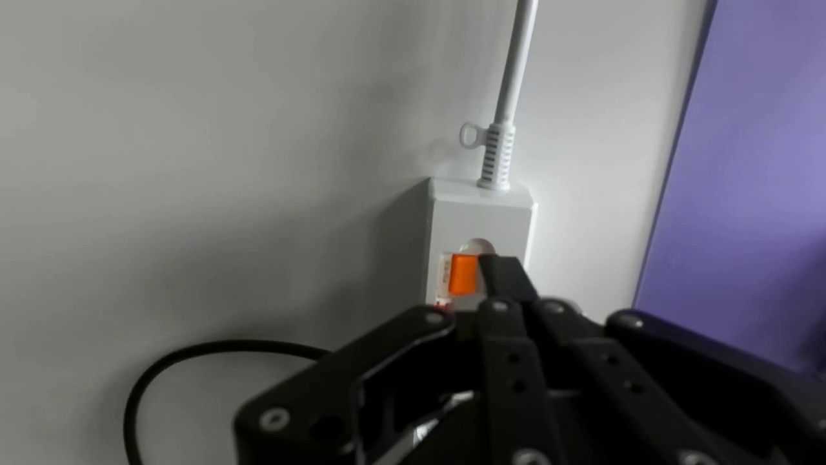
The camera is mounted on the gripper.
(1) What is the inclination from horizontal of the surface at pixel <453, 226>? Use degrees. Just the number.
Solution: 2
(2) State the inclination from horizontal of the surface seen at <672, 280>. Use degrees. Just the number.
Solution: 1
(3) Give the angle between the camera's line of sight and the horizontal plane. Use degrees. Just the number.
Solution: 70
